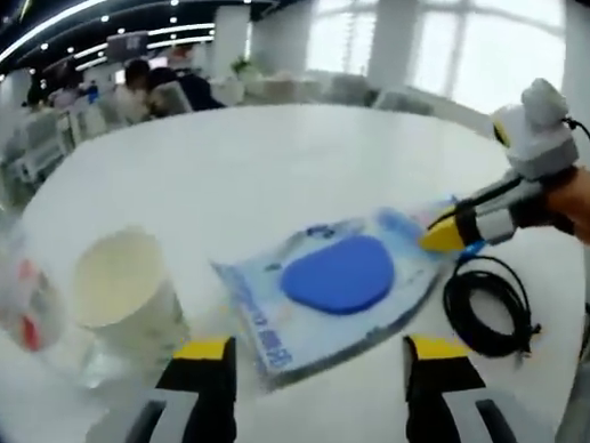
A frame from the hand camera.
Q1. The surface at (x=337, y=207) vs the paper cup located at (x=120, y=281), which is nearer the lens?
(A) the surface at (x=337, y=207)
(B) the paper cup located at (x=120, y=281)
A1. (B)

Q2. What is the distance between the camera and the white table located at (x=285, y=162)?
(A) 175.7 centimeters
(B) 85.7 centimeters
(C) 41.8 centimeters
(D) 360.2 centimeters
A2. (C)

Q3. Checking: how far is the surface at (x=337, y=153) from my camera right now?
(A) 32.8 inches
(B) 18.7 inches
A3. (B)

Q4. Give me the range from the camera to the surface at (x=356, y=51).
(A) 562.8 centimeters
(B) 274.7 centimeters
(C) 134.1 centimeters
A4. (B)

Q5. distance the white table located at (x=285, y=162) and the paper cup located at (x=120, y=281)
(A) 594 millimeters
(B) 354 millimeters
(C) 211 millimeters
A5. (B)

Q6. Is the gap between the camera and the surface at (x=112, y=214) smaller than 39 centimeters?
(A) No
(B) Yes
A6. (B)

